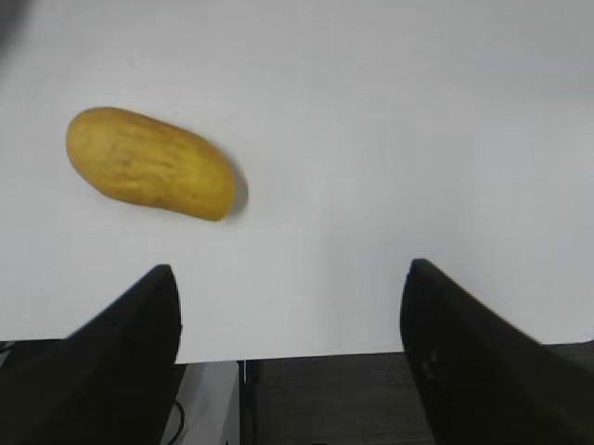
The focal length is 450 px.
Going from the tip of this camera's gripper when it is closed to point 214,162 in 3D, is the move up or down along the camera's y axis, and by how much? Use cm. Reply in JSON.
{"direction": "up", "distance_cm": 5.5}

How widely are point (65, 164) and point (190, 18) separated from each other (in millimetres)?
145

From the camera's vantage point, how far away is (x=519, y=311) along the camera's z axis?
379 millimetres

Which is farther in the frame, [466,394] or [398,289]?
[398,289]

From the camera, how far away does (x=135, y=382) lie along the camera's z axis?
3.58 inches

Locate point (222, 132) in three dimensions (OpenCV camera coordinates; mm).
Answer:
(-60, -57, 353)

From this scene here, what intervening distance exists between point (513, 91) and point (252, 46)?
212 millimetres

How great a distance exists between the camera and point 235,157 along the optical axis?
355 mm

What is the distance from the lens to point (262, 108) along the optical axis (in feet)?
1.165

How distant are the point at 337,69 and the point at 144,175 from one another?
168mm

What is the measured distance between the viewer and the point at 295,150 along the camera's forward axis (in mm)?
359

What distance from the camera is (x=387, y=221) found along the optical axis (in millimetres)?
368

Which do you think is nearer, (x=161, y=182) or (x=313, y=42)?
(x=161, y=182)

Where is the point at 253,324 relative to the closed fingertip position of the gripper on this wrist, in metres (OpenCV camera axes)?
(-0.035, 0.069, 0.240)

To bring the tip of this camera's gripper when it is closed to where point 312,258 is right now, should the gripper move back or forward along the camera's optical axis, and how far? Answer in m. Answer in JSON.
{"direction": "forward", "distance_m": 0.242}

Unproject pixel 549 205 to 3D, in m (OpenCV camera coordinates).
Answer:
(0.207, 0.000, 0.379)

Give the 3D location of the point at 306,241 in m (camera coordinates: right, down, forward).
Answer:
(0.006, 0.029, 0.363)

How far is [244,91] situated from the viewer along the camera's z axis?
13.91 inches

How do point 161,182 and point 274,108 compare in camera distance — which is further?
point 274,108

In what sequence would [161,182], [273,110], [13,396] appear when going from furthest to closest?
[273,110], [161,182], [13,396]

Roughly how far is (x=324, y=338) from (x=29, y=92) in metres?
0.292

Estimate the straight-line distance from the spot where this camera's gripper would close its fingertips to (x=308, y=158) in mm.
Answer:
247

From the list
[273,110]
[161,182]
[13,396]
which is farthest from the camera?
[273,110]

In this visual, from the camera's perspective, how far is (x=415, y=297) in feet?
0.365

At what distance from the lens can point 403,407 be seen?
1.321 m

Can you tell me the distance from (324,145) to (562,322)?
24.8cm

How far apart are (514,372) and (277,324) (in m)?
0.304
